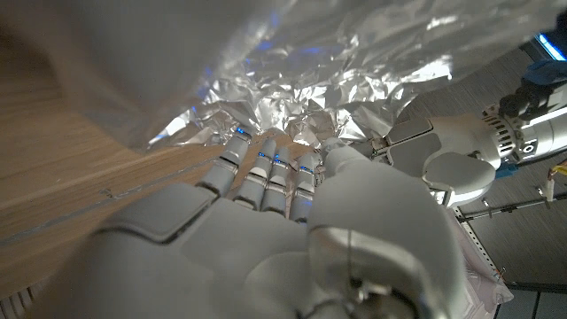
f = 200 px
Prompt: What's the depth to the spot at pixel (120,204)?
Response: 301 millimeters

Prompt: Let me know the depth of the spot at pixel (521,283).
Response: 1580 millimeters

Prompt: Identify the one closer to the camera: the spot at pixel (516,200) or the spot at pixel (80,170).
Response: The spot at pixel (80,170)

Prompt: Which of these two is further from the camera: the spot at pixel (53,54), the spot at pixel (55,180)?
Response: The spot at pixel (55,180)

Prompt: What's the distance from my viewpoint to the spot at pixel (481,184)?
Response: 171 millimeters

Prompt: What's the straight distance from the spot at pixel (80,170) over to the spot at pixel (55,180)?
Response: 20 millimeters

